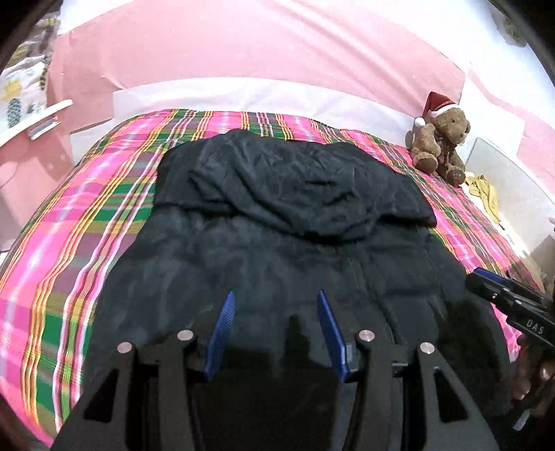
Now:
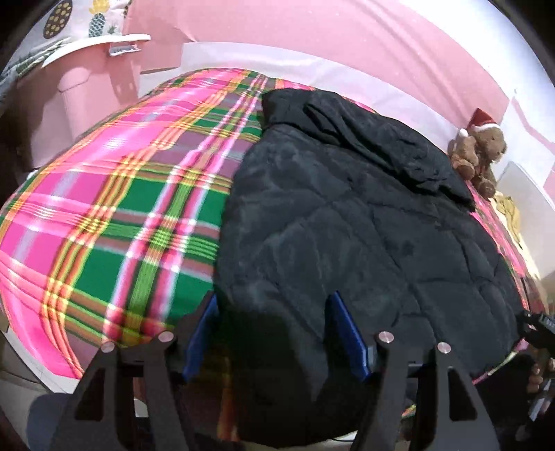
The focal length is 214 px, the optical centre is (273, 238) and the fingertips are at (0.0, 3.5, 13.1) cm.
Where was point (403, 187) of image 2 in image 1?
[314, 249]
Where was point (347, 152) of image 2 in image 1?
[235, 223]
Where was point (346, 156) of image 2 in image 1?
[227, 235]
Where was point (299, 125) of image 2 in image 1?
[179, 203]
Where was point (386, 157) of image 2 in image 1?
[285, 218]
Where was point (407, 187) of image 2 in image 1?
[324, 245]
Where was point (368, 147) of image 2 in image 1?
[264, 207]
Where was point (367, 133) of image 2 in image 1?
[262, 189]
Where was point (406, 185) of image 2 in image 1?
[322, 243]
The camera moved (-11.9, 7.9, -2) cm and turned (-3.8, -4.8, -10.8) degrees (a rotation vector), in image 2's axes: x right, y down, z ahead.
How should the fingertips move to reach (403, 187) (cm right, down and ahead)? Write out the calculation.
In image 1: (314, 249)
Lens distortion: too large to triangulate
Depth by eye ≈ 24.7 cm
Right of the camera ≈ 17.7 cm
Down from the camera ≈ -6.9 cm
Offset = (right, down, depth) - fingertips = (17.7, -6.9, 24.7) - (0.0, 3.5, 13.1) = (17.7, -10.4, 11.6) cm
Is that point where the fingertips would close? no
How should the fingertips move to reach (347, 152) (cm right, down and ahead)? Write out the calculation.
In image 1: (235, 223)
Lens distortion: too large to triangulate
Depth by eye ≈ 25.0 cm
Right of the camera ≈ 9.5 cm
Down from the camera ≈ -11.2 cm
Offset = (right, down, depth) - fingertips = (9.5, -11.2, 25.0) - (0.0, 3.5, 13.1) = (9.5, -14.7, 11.9) cm
Is that point where the fingertips would close? no
